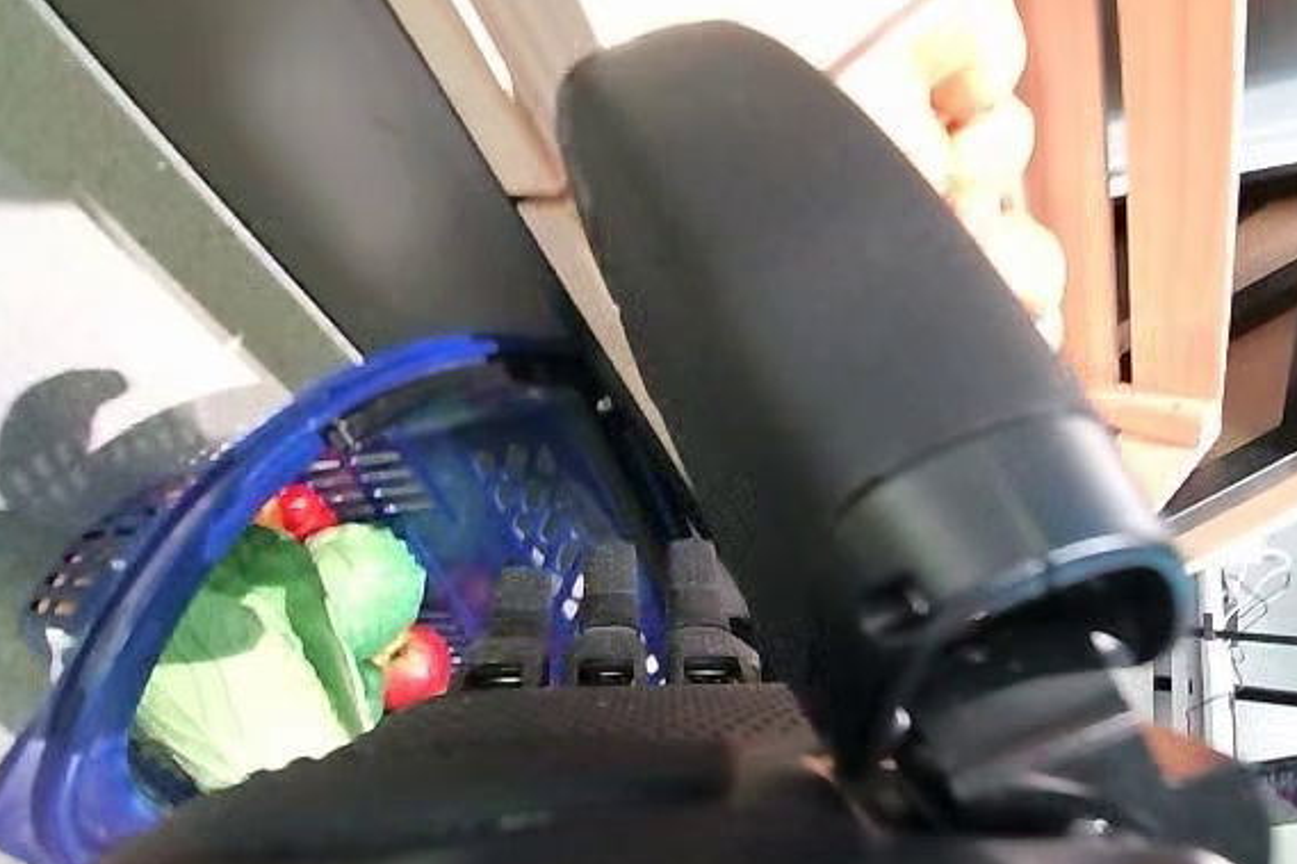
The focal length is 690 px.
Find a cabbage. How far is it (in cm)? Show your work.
Location: (372, 577)
Edge pixels: (354, 525), (392, 640)
Apparent span = √((392 - 354)² + (640 - 525)²) = 121 px
True span ≈ 8.1 cm
Distance = focal length × true span / apparent span = 690 × 8.1 / 121 = 46.2 cm
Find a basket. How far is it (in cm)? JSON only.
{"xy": [479, 445], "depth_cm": 42.1}
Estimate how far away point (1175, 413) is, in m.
0.508
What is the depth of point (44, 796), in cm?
18.5
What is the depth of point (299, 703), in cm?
33.9
